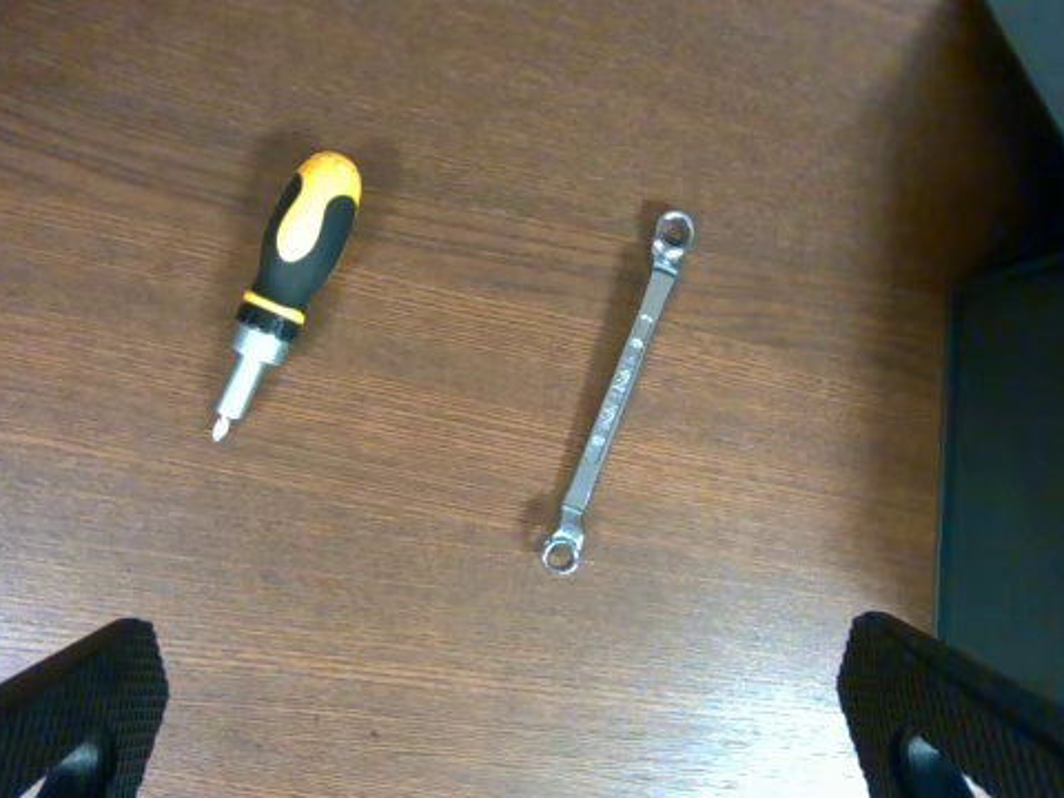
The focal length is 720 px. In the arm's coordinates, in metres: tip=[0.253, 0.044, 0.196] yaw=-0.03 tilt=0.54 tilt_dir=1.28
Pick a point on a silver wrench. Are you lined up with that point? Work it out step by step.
Silver wrench: at (674, 231)
Going straight down, the gripper lands at: (428, 512)
Offset right in the picture: about 0.109 m
Offset up in the picture: about 0.125 m
Picture right, in the arm's axes = (cos(yaw), sin(yaw)) = (cos(-0.03), sin(-0.03)) = (1.000, -0.030)
Picture up, in the arm's axes = (-sin(yaw), cos(yaw)) = (0.030, 1.000)
Move = offset right * picture right + offset up * picture up = 0.109 * (1.000, -0.030) + 0.125 * (0.030, 1.000) = (0.113, 0.122) m
Goal = tip + move = (0.253, 0.044) + (0.113, 0.122) = (0.366, 0.166) m
Length of the move = sqrt(0.113^2 + 0.122^2) = 0.166 m
Lined up (within 0.02 m)? 0.166 >= 0.02, so no
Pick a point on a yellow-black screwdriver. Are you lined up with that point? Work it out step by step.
Yellow-black screwdriver: at (311, 222)
Going straight down, the gripper lands at: (428, 512)
Offset right in the picture: about -0.047 m
Offset up in the picture: about 0.111 m
Picture right, in the arm's axes = (cos(yaw), sin(yaw)) = (cos(-0.03), sin(-0.03)) = (1.000, -0.030)
Picture up, in the arm's axes = (-sin(yaw), cos(yaw)) = (0.030, 1.000)
Move = offset right * picture right + offset up * picture up = -0.047 * (1.000, -0.030) + 0.111 * (0.030, 1.000) = (-0.044, 0.112) m
Goal = tip + move = (0.253, 0.044) + (-0.044, 0.112) = (0.209, 0.156) m
Length of the move = sqrt((-0.044)^2 + 0.112^2) = 0.120 m
Lined up (within 0.02 m)? 0.120 >= 0.02, so no
